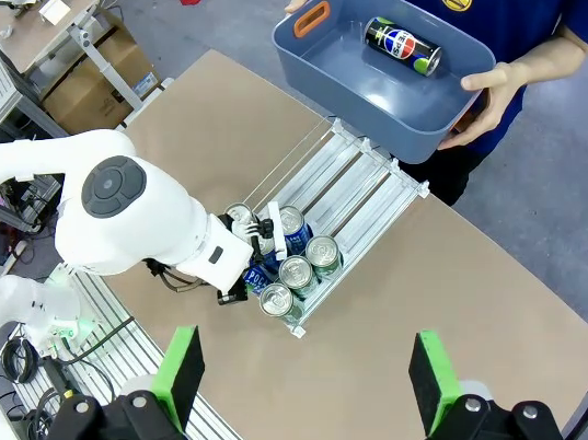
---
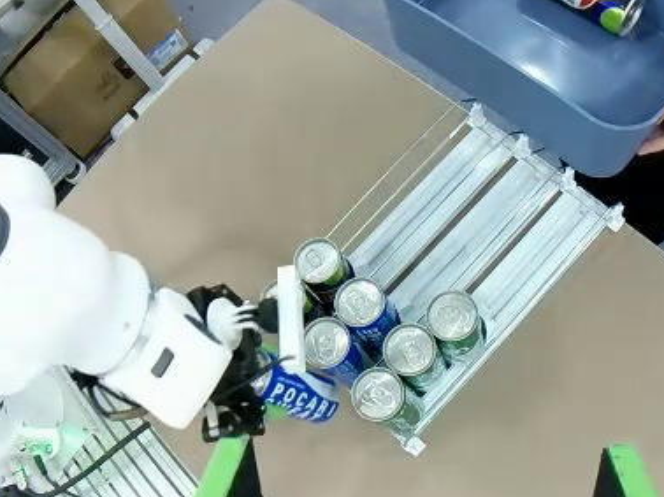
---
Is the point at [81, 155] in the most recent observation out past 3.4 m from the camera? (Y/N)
N
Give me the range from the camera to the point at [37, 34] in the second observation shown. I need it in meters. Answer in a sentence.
The camera depth at the point at [37, 34] in the second observation shown is 1.944 m.
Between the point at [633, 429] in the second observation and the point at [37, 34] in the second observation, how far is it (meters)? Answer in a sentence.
A string stretched from the point at [37, 34] in the second observation to the point at [633, 429] in the second observation would measure 2.112 m.
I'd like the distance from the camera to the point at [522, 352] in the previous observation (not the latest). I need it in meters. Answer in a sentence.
From the lens, the point at [522, 352] in the previous observation (not the latest) is about 0.620 m away.
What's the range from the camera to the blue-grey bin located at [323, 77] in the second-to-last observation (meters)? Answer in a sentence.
The distance from the camera to the blue-grey bin located at [323, 77] in the second-to-last observation is 0.513 m.
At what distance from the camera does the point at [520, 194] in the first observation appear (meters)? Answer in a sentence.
The depth of the point at [520, 194] in the first observation is 1.611 m.
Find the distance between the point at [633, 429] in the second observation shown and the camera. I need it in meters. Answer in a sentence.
The camera sees the point at [633, 429] in the second observation shown at a depth of 0.631 m.
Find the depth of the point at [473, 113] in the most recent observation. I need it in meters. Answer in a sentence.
The point at [473, 113] in the most recent observation is at a depth of 0.813 m.
